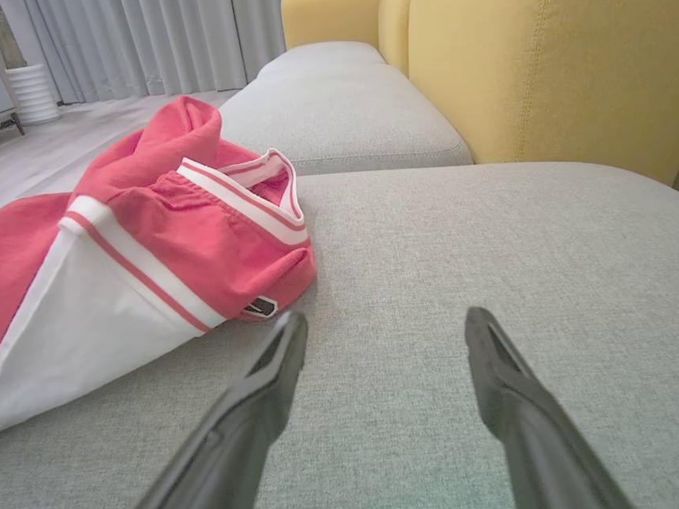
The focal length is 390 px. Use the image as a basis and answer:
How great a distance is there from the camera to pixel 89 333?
0.195 metres

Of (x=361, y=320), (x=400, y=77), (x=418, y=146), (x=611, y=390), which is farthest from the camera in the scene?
(x=400, y=77)

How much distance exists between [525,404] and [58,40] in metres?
4.523

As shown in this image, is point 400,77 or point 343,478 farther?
point 400,77

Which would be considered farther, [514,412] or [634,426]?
[634,426]

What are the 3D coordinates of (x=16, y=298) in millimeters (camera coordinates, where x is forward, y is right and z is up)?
(224, -174, -24)

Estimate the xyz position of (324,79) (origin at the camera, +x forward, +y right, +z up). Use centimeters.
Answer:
(114.7, -3.8, 48.7)

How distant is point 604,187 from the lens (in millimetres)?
388

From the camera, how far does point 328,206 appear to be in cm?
36.9

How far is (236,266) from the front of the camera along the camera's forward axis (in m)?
0.220

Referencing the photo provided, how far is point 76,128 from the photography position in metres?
2.780

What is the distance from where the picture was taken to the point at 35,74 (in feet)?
9.728

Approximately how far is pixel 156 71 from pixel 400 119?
3573mm

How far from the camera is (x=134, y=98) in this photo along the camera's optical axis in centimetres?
368.7

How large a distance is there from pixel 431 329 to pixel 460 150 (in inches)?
21.37

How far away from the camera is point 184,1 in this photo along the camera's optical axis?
338.3 centimetres

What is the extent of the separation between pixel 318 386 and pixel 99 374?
0.109 metres

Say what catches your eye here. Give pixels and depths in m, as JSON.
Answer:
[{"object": "garment", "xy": [133, 243], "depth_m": 0.199}, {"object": "yellow backrest", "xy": [571, 60], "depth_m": 0.522}]
